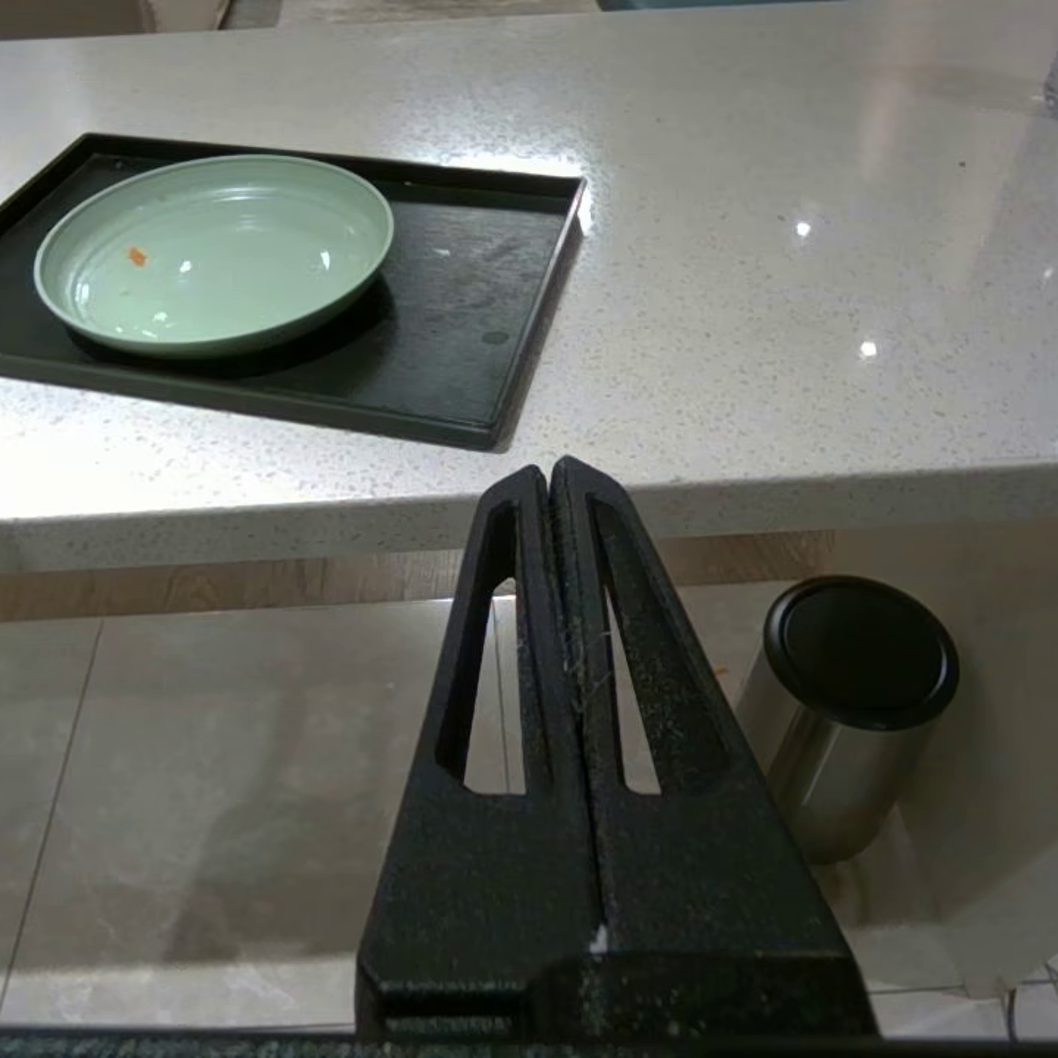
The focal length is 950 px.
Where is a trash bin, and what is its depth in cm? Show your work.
Position in the image: (854, 678)
Edges: (752, 670), (916, 760)
Size in pixels = √((916 - 752)² + (760 - 670)²) = 187 px
True size ≈ 19.5 cm
Depth = focal length · true size / size in pixels = 950 · 19.5 / 187 = 99.1 cm
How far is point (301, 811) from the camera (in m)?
1.272
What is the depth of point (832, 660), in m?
1.033
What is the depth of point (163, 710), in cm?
138.3
